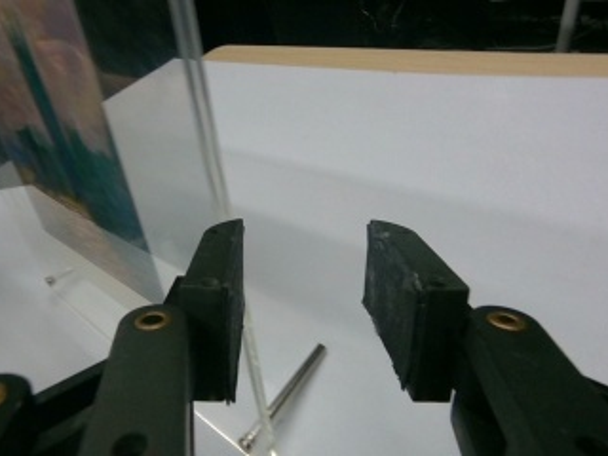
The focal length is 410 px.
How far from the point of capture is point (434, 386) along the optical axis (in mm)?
79

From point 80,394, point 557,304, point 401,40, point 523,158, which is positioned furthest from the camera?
point 401,40

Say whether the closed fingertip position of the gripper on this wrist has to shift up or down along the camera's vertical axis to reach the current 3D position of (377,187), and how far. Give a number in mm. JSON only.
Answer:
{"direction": "up", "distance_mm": 39}

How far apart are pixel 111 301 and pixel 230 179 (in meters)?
0.154

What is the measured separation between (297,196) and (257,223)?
4.2 cm

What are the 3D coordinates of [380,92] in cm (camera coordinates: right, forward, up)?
(8.1, 44.5, 14.4)

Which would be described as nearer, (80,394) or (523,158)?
(80,394)

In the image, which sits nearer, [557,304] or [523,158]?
[557,304]

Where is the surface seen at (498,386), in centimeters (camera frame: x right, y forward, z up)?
(2.7, 5.9, -2.2)

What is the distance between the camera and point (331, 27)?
183.2 centimetres

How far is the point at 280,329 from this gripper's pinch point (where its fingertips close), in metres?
0.153

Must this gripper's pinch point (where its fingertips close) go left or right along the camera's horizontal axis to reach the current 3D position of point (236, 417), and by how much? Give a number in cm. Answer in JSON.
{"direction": "left", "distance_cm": 3.6}

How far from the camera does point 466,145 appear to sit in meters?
0.349

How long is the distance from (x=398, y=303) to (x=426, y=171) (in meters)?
0.269

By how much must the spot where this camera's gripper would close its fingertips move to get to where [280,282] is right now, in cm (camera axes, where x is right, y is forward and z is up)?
(-1.6, 17.0, -3.1)

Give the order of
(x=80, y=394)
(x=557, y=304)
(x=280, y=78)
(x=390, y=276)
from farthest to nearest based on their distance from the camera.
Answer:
(x=280, y=78)
(x=557, y=304)
(x=390, y=276)
(x=80, y=394)

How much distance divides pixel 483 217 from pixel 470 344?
238mm

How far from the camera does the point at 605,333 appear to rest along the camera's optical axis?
0.707 feet

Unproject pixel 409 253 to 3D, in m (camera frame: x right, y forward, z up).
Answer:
(0.021, 0.086, -0.005)

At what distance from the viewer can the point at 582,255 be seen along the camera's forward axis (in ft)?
0.824

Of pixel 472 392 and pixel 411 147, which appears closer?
pixel 472 392

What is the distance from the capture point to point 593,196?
0.923 feet

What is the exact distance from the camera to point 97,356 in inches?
10.42

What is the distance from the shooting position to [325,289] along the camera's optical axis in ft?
0.885

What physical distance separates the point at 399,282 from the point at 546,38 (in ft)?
6.631

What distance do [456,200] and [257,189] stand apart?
0.537ft

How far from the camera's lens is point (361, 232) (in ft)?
0.988
